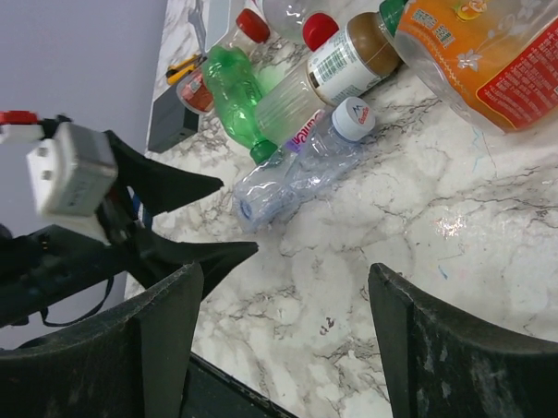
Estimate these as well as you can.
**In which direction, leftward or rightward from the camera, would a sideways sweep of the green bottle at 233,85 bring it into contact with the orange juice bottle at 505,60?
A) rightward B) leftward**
A) rightward

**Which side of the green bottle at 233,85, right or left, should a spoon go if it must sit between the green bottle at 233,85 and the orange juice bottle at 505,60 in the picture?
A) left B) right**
B) right

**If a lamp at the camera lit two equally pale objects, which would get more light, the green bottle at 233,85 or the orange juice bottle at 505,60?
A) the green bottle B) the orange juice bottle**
B) the orange juice bottle

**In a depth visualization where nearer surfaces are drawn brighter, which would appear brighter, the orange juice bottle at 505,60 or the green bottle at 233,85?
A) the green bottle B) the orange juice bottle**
B) the orange juice bottle

